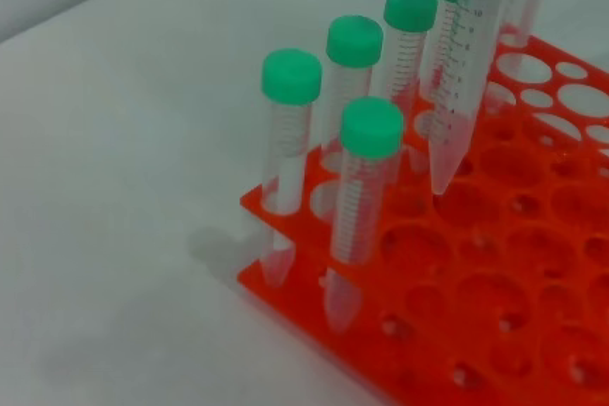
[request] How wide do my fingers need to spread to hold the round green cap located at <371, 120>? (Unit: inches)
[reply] Somewhere near 0.8 inches.
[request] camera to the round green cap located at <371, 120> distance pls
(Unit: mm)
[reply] That's 272 millimetres.
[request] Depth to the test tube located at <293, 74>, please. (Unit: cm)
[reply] Roughly 28.3 centimetres from the viewpoint.
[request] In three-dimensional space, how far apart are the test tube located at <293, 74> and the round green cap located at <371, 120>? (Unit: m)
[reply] Roughly 0.032 metres in a straight line.
